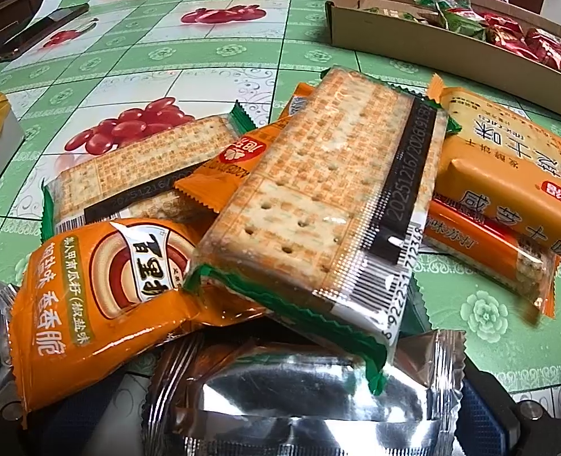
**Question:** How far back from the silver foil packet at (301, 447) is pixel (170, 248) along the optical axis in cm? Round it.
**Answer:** 3 centimeters.

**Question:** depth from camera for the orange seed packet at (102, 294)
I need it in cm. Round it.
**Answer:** 8 centimeters.

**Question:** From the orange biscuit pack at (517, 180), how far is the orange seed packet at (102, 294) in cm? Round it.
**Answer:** 14 centimeters.

